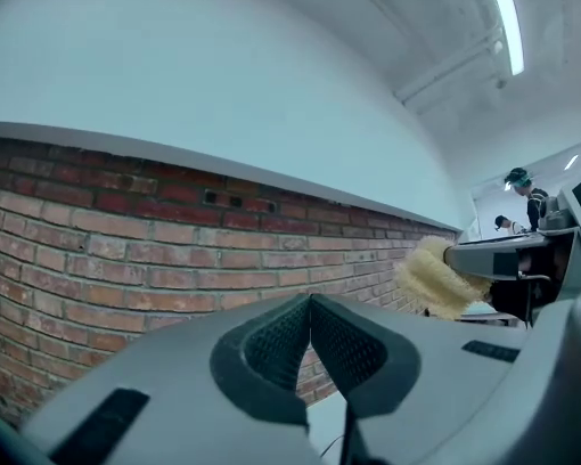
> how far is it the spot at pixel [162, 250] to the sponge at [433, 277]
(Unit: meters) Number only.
0.536
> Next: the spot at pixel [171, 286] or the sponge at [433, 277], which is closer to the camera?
sponge at [433, 277]
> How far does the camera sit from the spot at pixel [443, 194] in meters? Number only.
1.449
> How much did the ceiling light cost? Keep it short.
Can't tell from the photo.
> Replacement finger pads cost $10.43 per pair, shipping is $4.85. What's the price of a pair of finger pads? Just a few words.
$10.43 per pair
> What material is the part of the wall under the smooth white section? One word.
Brick
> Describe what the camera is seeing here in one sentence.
A wrist camera view of a dark-padded gripper in front of a brick wall with a white upper section, with a pale yellow spongy object at the right and two people in the background.
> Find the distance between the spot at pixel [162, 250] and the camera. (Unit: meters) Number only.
0.396
